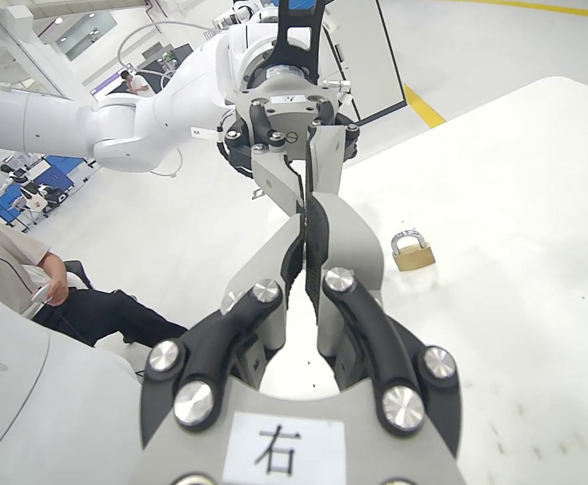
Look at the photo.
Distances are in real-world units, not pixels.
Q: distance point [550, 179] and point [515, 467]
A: Roughly 1.0 feet
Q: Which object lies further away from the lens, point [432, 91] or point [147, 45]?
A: Point [147, 45]
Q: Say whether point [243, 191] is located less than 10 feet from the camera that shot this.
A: Yes
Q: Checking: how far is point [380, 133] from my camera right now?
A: Roughly 6.5 feet
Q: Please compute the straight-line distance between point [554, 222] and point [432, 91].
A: Roughly 7.2 feet
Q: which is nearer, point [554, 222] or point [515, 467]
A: Point [515, 467]
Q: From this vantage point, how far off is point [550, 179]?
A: Roughly 1.1 feet
